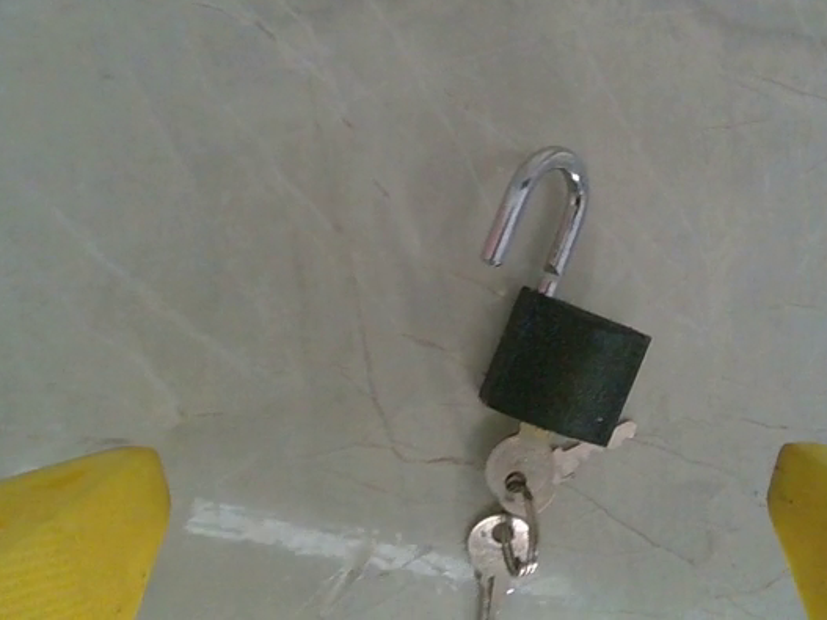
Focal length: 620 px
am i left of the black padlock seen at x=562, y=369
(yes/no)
Yes.
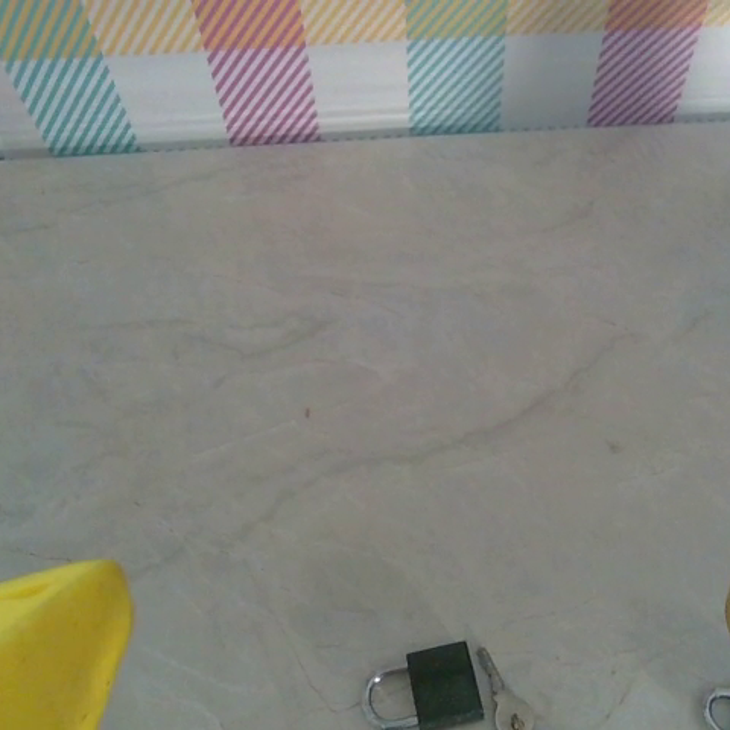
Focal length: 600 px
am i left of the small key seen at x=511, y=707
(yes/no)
Yes.
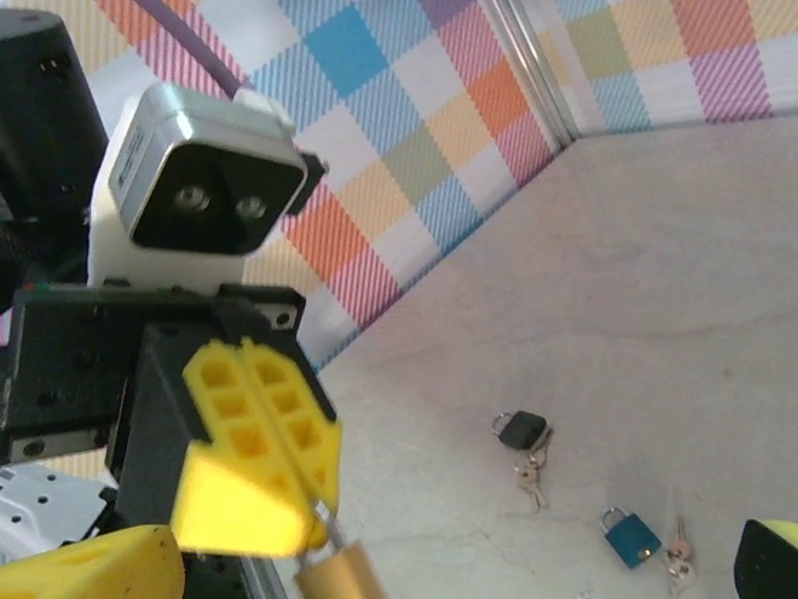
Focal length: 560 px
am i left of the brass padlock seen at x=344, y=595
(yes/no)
No.
